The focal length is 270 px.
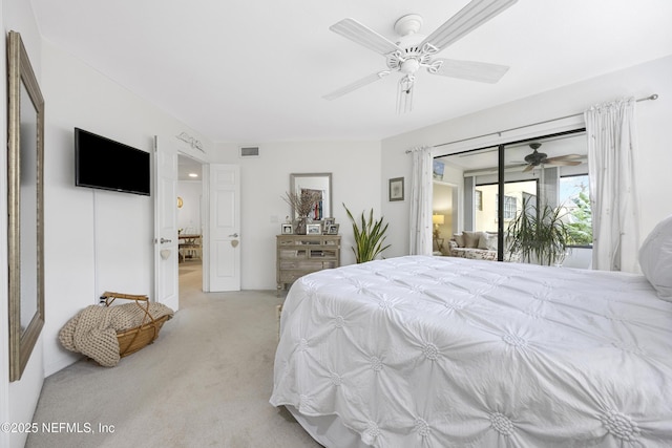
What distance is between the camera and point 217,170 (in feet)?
13.8

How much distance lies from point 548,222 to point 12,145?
4061 millimetres

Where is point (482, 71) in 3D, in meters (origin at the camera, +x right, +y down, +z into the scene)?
(0.95, -0.98, 1.73)

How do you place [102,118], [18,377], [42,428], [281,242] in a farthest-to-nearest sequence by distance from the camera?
[281,242] > [102,118] > [42,428] > [18,377]

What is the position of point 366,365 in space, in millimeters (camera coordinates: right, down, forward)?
(131, 600, 1130)

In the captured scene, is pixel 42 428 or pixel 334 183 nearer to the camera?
pixel 42 428

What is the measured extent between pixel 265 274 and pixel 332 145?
7.86ft

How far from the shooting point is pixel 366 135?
4.18m

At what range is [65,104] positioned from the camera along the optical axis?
6.99ft

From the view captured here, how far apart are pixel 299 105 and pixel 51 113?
208 centimetres

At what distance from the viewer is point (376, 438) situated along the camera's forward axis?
40.9 inches

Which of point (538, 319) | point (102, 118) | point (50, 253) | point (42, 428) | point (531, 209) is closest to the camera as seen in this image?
point (538, 319)

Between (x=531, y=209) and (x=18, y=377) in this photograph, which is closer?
(x=18, y=377)

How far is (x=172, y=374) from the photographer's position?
1.99 metres

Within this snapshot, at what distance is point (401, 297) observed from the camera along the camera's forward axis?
49.1 inches

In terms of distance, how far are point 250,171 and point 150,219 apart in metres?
1.76

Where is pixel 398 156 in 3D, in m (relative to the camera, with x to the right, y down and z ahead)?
(0.96, -1.03, 4.09)

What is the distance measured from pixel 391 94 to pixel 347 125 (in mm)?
1013

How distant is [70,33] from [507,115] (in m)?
3.93

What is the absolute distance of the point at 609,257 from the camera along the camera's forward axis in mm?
2277

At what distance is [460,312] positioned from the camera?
3.42ft

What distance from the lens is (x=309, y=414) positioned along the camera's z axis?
1293mm

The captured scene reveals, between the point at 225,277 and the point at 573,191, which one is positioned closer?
the point at 573,191
